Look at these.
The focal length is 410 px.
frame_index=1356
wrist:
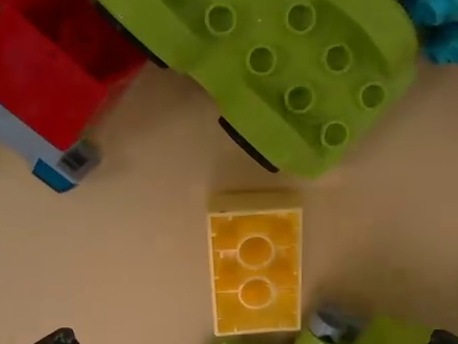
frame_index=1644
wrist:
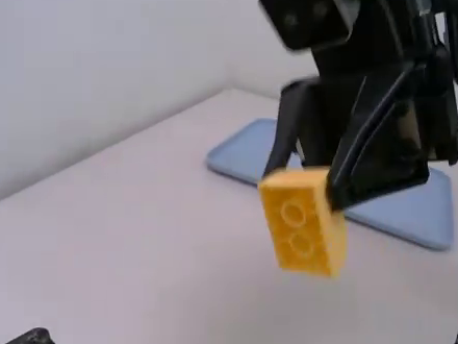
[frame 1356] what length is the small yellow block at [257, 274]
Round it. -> It's about 2 inches long.
